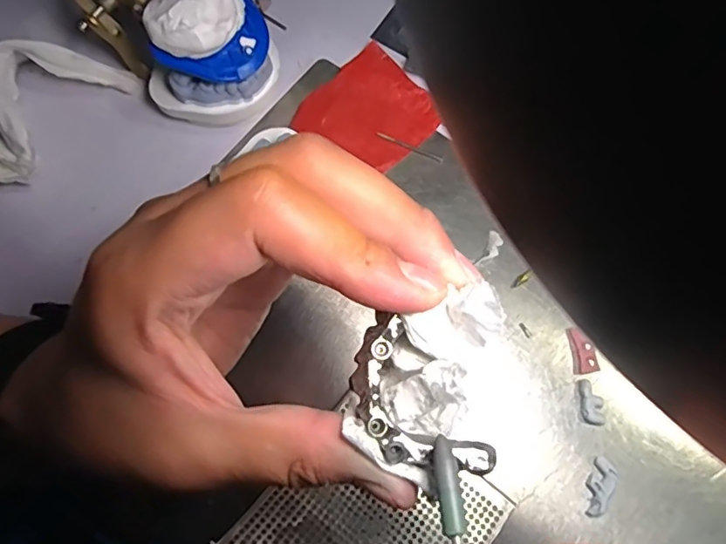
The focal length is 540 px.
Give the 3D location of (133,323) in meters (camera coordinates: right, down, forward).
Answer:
(-0.058, 0.013, 0.137)

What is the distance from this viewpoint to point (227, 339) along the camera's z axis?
0.20 metres

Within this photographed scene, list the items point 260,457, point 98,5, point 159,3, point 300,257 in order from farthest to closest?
point 98,5, point 159,3, point 260,457, point 300,257

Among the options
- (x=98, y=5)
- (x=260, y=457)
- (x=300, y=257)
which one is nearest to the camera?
(x=300, y=257)

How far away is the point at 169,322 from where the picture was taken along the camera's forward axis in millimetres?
139

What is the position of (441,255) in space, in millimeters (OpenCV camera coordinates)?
(21, -4, 141)

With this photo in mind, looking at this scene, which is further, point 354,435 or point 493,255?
point 493,255

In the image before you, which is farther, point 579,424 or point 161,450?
point 579,424

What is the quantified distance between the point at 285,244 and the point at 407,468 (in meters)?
0.07

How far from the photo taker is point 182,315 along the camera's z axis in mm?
140

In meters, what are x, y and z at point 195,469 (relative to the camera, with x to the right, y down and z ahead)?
(-0.047, 0.055, 0.152)

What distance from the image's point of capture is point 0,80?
321 millimetres

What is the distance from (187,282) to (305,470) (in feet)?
0.19

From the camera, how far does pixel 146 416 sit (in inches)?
5.99

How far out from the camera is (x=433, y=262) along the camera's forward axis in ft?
0.46

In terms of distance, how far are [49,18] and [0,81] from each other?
78mm

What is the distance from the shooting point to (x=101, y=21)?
310 mm

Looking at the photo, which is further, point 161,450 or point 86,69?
point 86,69

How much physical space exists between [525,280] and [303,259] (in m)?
0.21

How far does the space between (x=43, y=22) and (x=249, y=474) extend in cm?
36.7

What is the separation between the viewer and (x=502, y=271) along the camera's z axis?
12.09 inches

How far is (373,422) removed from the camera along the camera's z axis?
5.49 inches

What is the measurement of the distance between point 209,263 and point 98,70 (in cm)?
27.5
